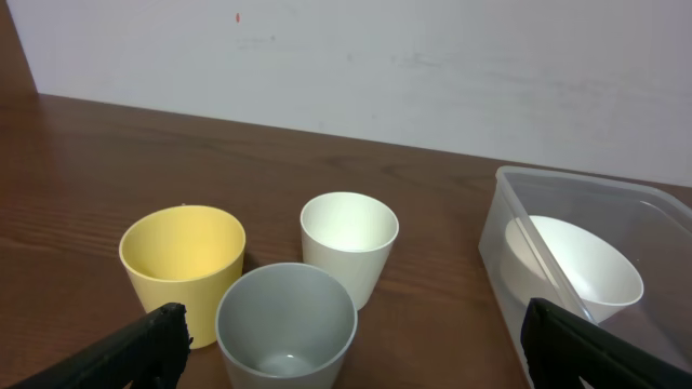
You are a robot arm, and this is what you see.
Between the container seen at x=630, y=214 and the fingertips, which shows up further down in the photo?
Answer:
The fingertips
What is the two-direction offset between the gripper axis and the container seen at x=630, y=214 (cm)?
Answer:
29.4 cm to the right, 10.5 cm down
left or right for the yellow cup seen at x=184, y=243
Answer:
Left
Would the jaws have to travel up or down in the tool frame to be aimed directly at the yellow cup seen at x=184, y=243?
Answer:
Down
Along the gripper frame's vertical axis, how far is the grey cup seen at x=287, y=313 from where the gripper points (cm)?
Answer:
10.7 cm down
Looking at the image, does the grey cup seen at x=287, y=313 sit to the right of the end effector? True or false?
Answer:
False
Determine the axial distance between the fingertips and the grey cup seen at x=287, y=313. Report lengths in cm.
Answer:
10.9 cm
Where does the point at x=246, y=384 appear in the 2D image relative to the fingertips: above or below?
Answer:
Below
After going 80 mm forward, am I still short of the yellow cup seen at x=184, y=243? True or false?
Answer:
True
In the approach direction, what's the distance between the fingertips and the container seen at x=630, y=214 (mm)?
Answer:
247 mm
